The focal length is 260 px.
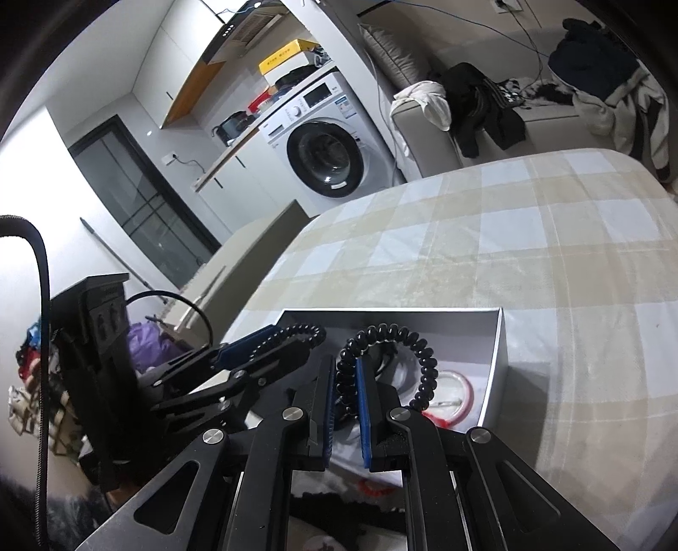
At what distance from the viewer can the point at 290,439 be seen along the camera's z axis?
0.067 m

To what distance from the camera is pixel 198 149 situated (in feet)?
6.564

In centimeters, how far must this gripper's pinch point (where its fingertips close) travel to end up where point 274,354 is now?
5.2

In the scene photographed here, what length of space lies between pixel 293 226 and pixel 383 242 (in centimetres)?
36.3

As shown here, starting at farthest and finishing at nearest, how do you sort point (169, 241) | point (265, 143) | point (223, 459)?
1. point (169, 241)
2. point (265, 143)
3. point (223, 459)

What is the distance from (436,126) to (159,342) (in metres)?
1.591

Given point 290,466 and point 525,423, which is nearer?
point 290,466

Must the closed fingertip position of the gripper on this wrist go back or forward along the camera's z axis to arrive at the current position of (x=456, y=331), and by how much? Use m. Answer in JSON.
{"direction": "forward", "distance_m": 0.021}

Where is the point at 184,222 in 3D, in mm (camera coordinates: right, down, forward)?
(-1493, -658, 2002)

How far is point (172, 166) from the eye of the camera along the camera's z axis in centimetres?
182.3

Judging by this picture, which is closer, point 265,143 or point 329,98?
point 329,98

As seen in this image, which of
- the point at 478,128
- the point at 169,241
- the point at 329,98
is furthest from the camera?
the point at 169,241

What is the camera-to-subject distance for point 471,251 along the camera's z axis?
0.250m

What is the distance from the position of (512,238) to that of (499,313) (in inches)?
6.21

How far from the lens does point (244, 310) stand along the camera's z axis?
45.9 cm

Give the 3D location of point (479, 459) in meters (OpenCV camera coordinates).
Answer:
(0.035, 0.044, 0.052)

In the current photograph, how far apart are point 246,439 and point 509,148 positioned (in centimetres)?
106.5

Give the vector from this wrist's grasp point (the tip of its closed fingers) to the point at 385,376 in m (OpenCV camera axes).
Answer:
(0.030, 0.029, 0.072)

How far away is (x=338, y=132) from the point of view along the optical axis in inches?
43.16

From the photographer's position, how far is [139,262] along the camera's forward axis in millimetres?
1188

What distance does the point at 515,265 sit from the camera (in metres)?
0.205

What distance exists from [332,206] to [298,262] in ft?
3.953

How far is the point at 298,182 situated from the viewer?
1.557 m

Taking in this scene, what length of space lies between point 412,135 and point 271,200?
4.147ft

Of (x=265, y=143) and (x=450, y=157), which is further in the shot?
(x=265, y=143)

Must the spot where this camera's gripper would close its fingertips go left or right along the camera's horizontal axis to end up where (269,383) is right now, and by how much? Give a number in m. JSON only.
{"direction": "left", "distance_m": 0.048}

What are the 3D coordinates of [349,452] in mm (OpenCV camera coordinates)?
(2, 115, 166)
